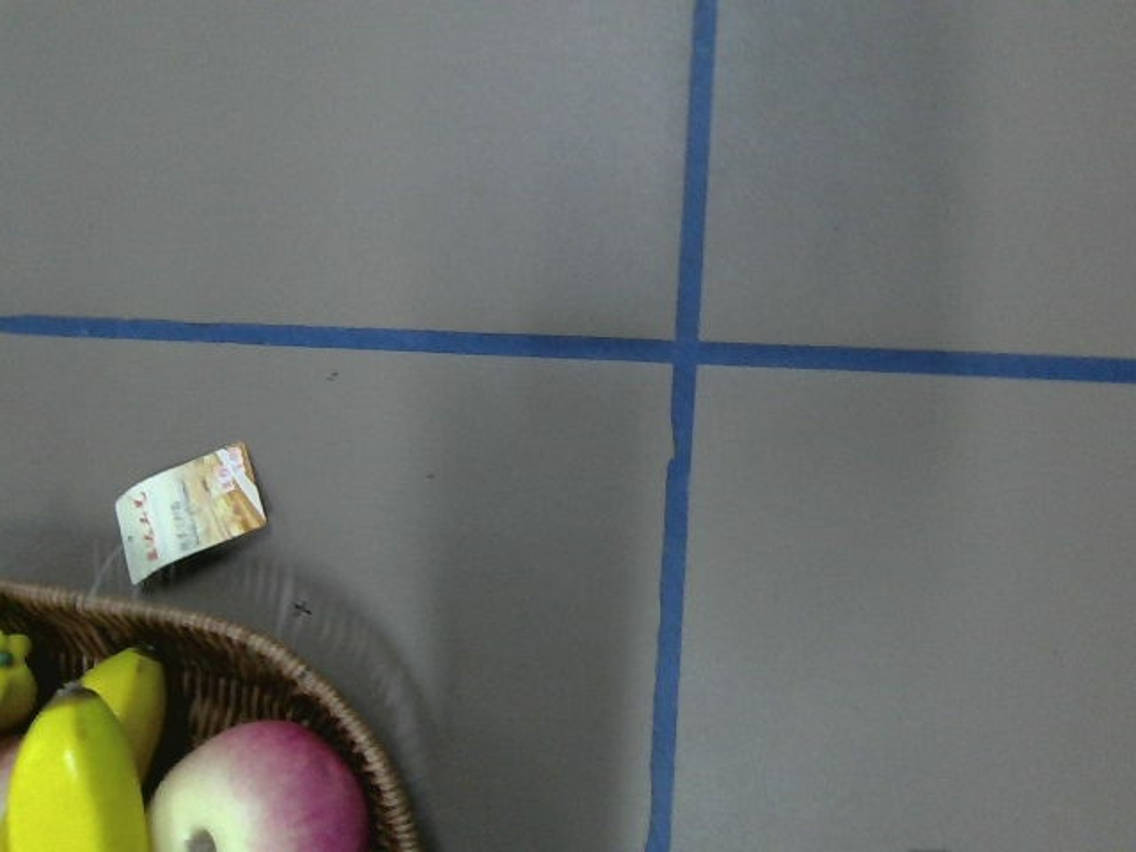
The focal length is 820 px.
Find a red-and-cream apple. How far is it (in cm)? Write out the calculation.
Position in the image: (261, 788)
Edge pixels: (158, 786), (359, 786)
Size in the image = 359 − 158 = 201 px
Actual size ≈ 7.2 cm
Depth = focal length × actual size ÷ size in the image = 820 × 7.2 ÷ 201 = 29.4 cm
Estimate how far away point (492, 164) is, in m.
0.367
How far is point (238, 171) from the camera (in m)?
0.388
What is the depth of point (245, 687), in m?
0.362
